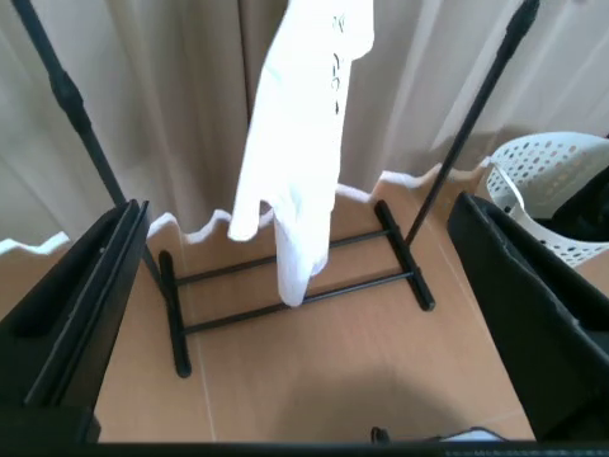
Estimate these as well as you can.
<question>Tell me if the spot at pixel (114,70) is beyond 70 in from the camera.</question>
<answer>no</answer>
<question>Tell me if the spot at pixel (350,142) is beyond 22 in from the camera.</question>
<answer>yes</answer>
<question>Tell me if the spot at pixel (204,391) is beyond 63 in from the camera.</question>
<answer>no</answer>
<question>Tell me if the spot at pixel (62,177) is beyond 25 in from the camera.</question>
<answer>yes</answer>
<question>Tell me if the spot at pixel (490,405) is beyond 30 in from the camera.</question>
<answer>yes</answer>
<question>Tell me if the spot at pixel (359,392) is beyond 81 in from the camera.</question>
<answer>no</answer>
